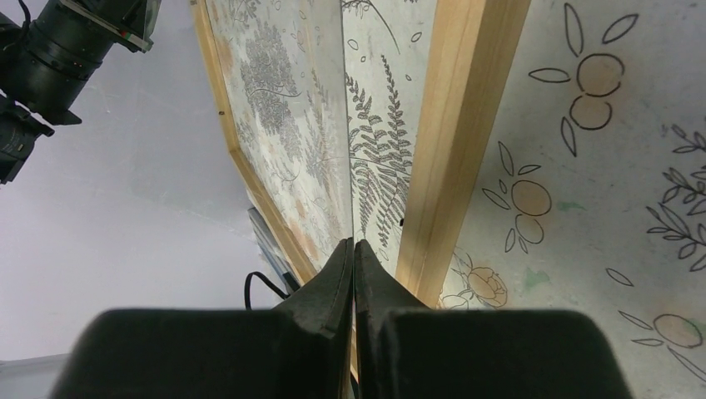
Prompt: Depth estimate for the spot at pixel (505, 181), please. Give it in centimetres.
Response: 10.7 cm

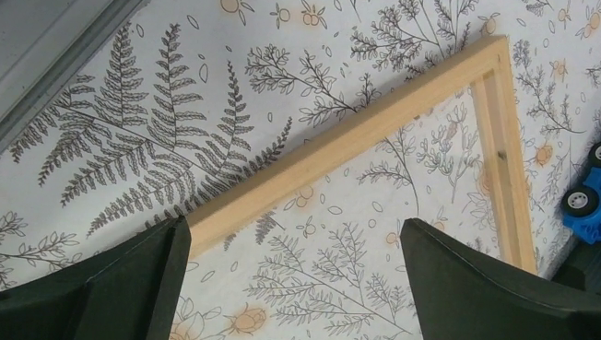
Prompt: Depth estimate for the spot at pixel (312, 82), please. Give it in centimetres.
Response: 20.9 cm

